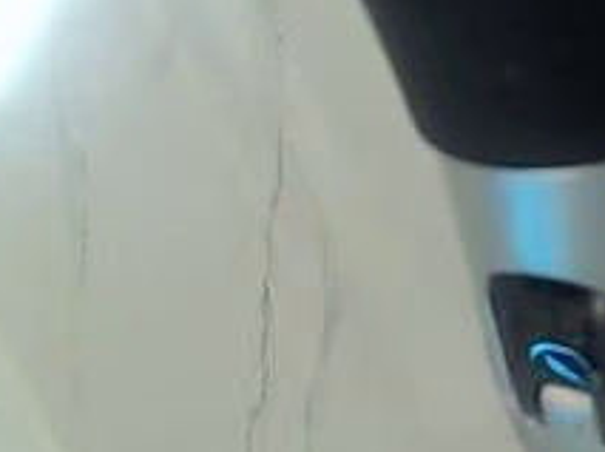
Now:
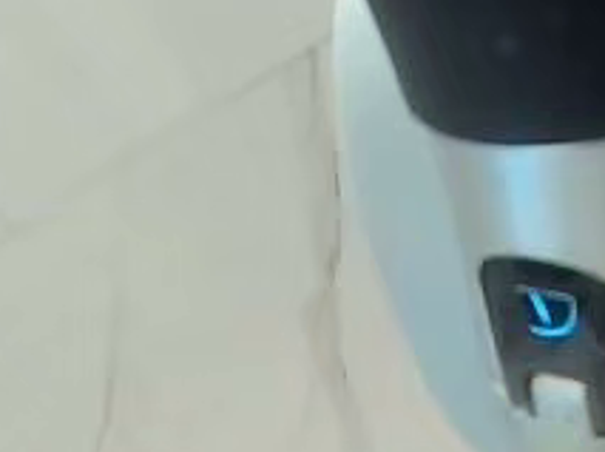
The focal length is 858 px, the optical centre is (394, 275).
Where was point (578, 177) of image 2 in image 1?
moved
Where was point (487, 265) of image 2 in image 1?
on the gripper
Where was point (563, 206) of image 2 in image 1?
moved
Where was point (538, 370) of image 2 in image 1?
on the gripper
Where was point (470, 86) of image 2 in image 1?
on the gripper
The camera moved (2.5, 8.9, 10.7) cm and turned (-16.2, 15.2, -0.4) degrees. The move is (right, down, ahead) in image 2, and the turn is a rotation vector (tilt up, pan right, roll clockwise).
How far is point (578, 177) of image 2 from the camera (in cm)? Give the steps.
Match in image 1: it moved, so can't triangulate
Estimated depth ≈ 6.7 cm
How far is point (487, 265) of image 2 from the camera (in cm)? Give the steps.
Match in image 1: it moves with the camera, so can't triangulate
Estimated depth ≈ 7.8 cm
